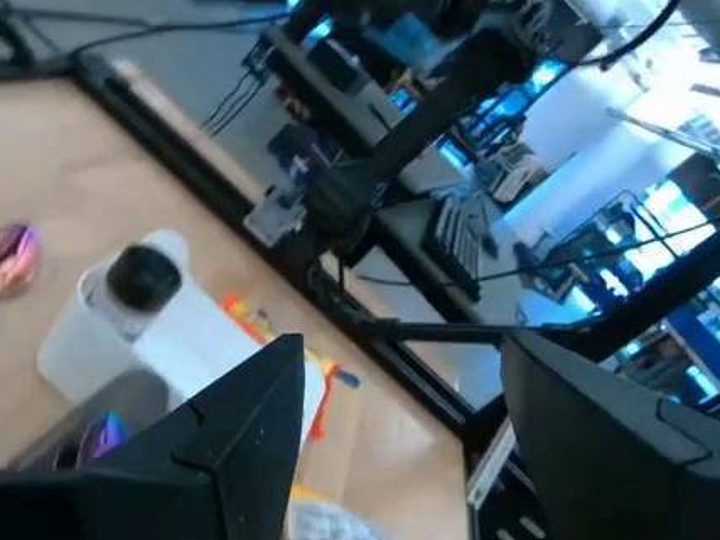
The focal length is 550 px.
Relative to my fingers, the spoon is on my left.
